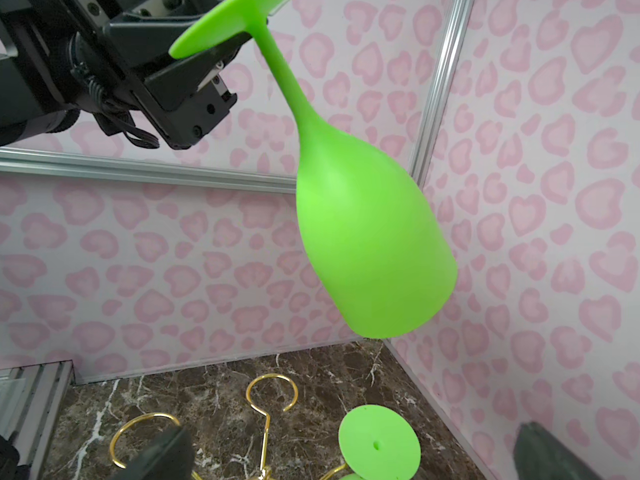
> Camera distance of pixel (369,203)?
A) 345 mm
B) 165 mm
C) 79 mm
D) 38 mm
B)
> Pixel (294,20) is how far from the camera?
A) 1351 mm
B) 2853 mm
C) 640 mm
C)
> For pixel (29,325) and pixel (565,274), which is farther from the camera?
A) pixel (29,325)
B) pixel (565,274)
A)
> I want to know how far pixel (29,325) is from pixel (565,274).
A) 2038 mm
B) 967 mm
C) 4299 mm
B)
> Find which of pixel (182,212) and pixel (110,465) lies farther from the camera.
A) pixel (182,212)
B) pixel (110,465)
A)
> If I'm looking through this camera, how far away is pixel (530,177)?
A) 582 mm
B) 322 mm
A)
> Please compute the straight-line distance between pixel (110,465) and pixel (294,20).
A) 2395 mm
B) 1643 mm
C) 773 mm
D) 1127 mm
C)
